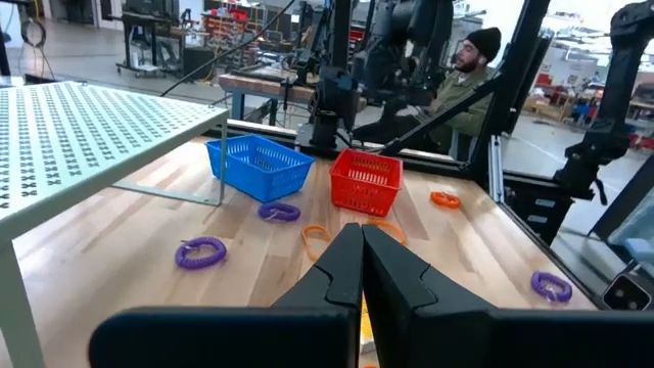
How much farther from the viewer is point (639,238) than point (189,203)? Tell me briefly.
6 ft, approximately.
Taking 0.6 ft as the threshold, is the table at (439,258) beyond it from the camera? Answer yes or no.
yes
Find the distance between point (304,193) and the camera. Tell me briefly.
Depth: 2 ft.
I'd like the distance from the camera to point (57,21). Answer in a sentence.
I'd say 13 ft.
